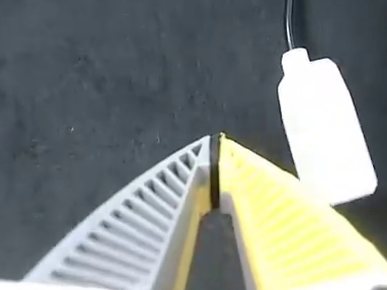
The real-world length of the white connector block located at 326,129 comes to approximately 5.9 cm.
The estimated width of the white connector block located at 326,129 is 2.6 cm.
